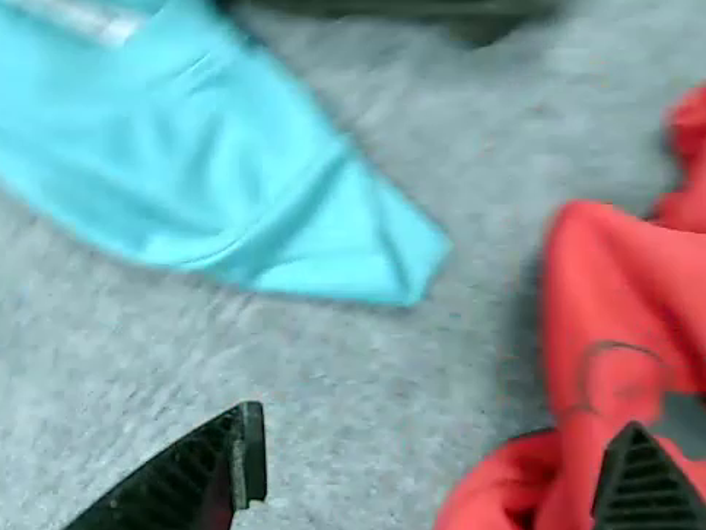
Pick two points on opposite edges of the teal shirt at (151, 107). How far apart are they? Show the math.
Real size ≈ 8.4 cm
Edges: (62, 224), (220, 19)
Size in the image = √((220 − 62)² + (224 − 19)²) = 259 px
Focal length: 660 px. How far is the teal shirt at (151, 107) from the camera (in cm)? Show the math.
Depth = focal length × real size / size in the image = 660 × 8.4 / 259 = 21.4 cm
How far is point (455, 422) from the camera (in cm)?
26.2
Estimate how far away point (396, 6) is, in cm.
22.7
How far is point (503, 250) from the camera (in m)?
0.25
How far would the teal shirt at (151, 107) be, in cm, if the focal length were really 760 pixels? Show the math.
Depth = focal length × real size / size in the image = 760 × 8.4 / 259 = 24.6 cm
